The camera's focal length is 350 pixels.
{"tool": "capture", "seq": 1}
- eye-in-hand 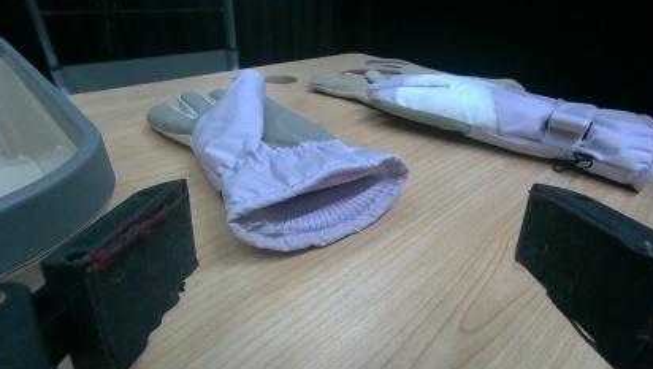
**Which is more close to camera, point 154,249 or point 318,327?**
Point 154,249.

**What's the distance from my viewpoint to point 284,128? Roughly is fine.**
Around 0.27 meters.

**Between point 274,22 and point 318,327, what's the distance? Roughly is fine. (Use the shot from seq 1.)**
Around 1.94 meters.

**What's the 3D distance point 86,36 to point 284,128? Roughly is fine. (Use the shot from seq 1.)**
Around 1.67 meters.

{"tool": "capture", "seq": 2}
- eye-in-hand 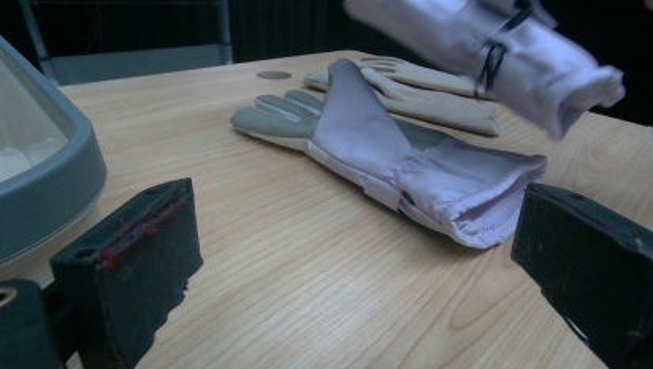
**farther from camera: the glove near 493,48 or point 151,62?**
Point 151,62.

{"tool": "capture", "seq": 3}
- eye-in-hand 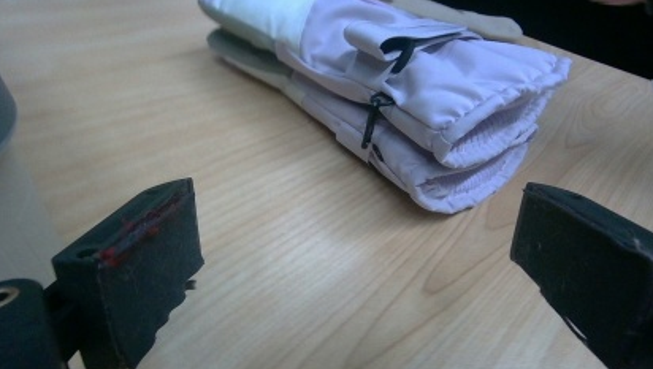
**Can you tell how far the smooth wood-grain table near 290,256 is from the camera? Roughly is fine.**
Around 0.15 meters.

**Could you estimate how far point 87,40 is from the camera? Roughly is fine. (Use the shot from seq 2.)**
Around 1.52 meters.

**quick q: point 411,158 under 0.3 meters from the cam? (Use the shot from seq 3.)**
Yep.

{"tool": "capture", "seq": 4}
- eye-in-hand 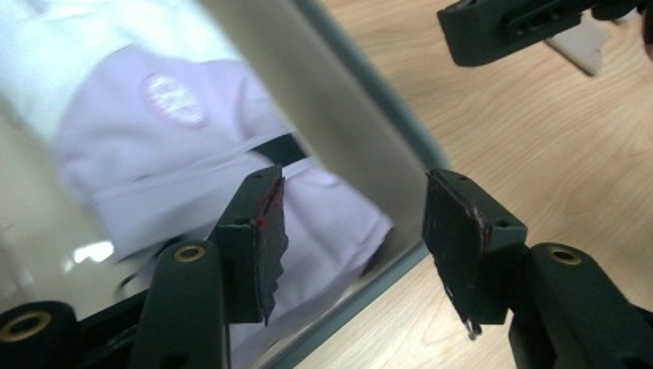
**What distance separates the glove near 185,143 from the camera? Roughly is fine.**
Around 0.14 meters.

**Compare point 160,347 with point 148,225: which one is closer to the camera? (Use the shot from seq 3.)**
Point 148,225.

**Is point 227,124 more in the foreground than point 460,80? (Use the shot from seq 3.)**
Nope.

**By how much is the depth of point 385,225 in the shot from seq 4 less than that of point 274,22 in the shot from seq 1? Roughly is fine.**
1.67 meters.

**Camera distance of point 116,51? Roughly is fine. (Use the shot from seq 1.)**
Around 1.55 meters.

